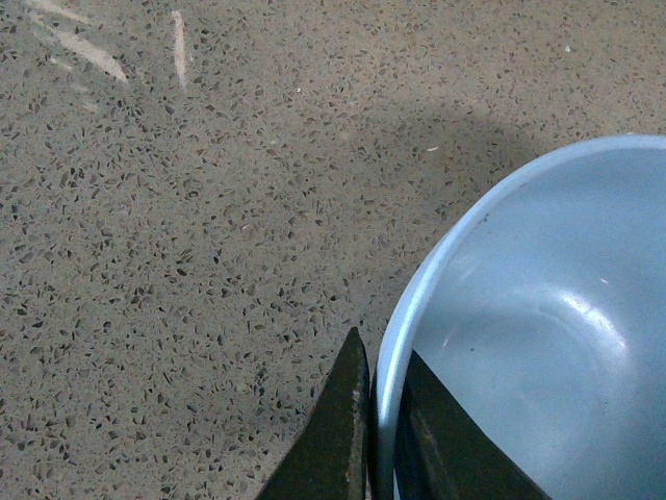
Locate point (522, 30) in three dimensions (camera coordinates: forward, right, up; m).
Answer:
(0.188, 0.087, 0.103)

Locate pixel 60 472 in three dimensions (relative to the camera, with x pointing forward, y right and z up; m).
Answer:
(0.114, -0.075, -0.060)

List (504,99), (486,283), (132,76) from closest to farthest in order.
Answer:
(486,283) → (132,76) → (504,99)

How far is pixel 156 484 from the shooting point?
4.60 inches

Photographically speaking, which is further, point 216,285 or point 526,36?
point 526,36

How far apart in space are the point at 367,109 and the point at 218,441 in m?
0.128

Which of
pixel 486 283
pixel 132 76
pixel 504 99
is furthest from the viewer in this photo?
pixel 504 99

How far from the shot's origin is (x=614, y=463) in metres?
0.127

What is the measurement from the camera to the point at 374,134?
6.27 inches

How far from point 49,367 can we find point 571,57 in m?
0.238

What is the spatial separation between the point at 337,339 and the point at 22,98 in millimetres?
134

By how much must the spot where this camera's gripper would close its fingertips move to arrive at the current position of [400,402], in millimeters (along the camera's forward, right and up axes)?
(-27, 3, -5)

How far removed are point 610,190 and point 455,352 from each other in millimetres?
61

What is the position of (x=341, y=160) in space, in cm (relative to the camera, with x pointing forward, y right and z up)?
(15.4, 0.3, 3.5)

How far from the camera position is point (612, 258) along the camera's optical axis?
0.408 ft

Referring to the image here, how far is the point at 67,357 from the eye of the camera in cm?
12.1

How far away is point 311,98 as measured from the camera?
159 millimetres

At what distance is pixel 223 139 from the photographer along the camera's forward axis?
5.83 inches

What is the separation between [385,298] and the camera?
0.469 feet

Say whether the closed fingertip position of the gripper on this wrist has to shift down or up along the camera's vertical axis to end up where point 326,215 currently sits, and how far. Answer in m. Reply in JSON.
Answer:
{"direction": "up", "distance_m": 0.036}

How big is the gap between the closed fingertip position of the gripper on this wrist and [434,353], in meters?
0.031

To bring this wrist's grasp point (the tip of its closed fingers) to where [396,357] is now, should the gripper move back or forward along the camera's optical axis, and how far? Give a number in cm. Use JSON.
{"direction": "back", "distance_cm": 2.5}

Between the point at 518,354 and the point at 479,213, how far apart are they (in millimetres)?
70

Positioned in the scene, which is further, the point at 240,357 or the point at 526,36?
the point at 526,36

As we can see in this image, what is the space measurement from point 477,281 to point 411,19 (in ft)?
0.407

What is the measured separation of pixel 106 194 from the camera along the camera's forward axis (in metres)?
0.136

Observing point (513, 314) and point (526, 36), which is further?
point (526, 36)
